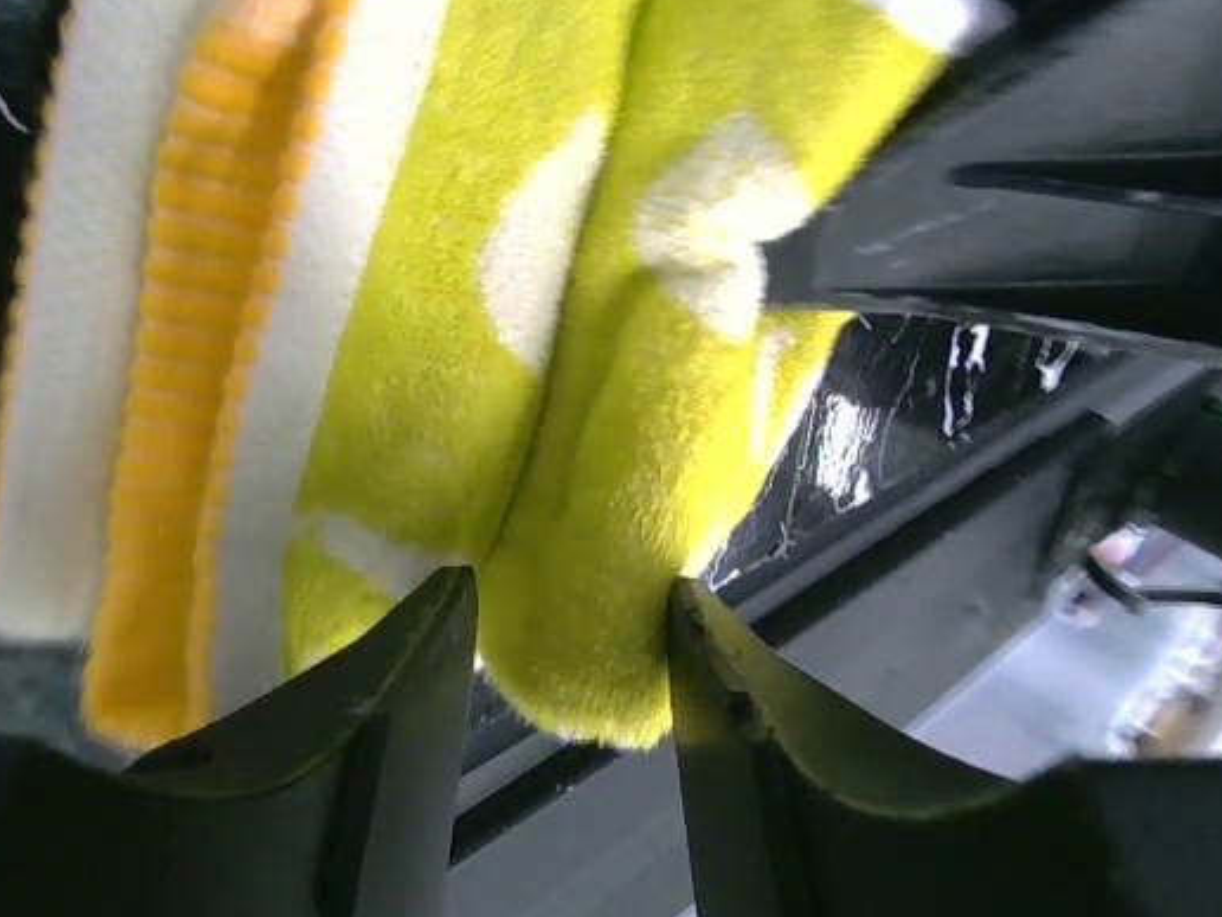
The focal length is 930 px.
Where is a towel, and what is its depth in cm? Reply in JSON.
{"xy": [472, 167], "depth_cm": 12.3}
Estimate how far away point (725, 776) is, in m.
0.090
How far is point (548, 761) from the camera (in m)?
0.245
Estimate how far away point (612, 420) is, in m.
0.140
